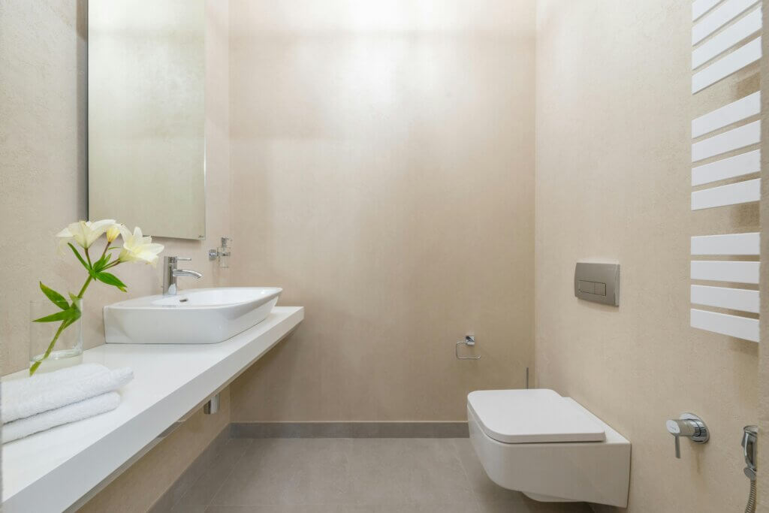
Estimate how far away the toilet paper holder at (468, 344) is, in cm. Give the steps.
Edge pixels: (467, 334), (467, 360)
Physical size ≈ 14.1 cm
Size in pixels = 360 - 334 = 26 px
Focal length ≈ 400 px
Depth = focal length * physical size / size in pixels = 400 * 14.1 / 26 = 216.9 cm
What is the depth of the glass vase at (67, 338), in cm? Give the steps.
Edge pixels: (45, 299), (45, 372)
Physical size ≈ 15.3 cm
Size in pixels = 372 - 299 = 73 px
Depth = focal length * physical size / size in pixels = 400 * 15.3 / 73 = 83.8 cm
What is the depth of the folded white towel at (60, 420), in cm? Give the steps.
Edge pixels: (2, 435), (120, 398)
Physical size ≈ 22.0 cm
Size in pixels = sqrt((120 - 2)^2 + (435 - 398)^2) = 124 px
Depth = focal length * physical size / size in pixels = 400 * 22.0 / 124 = 71.0 cm
